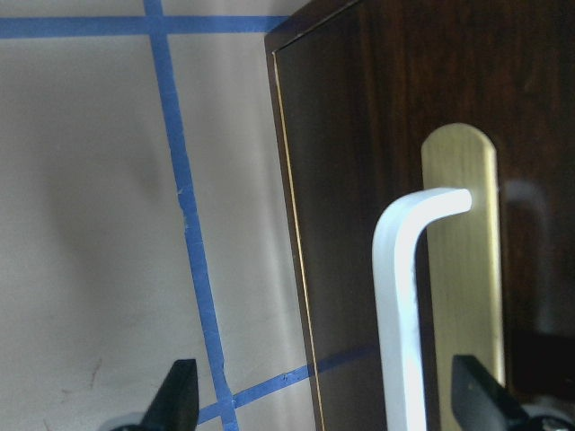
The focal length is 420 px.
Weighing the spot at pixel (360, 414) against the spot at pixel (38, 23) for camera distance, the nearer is the spot at pixel (38, 23).
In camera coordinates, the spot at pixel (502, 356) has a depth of 13.7 centimetres.
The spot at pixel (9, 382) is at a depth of 22.2 centimetres.
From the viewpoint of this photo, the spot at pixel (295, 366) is 30.0 centimetres away.
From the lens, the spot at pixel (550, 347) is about 12.3 centimetres away.
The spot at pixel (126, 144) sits 23.6 centimetres from the camera.
